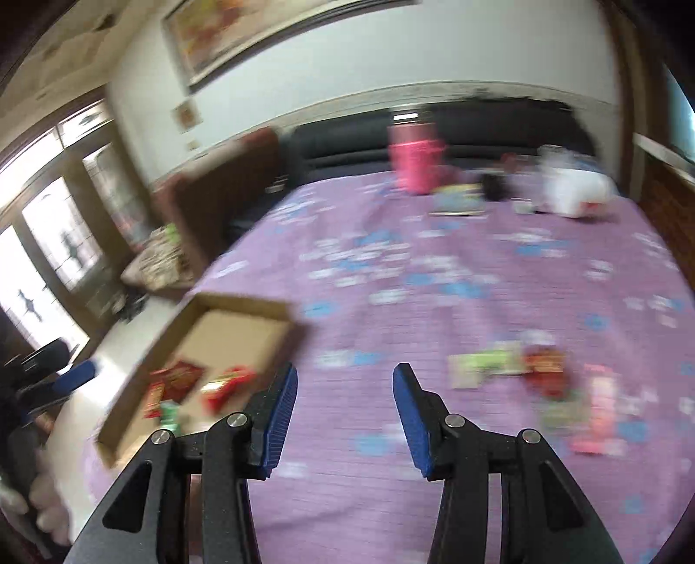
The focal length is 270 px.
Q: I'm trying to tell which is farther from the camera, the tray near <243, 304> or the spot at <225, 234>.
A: spot at <225, 234>
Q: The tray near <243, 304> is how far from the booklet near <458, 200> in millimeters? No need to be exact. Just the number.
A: 404
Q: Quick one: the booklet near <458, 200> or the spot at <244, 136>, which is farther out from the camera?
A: spot at <244, 136>
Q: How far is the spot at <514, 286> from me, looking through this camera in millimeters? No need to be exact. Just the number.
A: 272
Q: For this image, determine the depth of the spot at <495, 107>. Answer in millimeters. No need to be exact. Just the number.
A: 939
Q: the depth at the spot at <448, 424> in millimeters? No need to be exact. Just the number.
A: 73
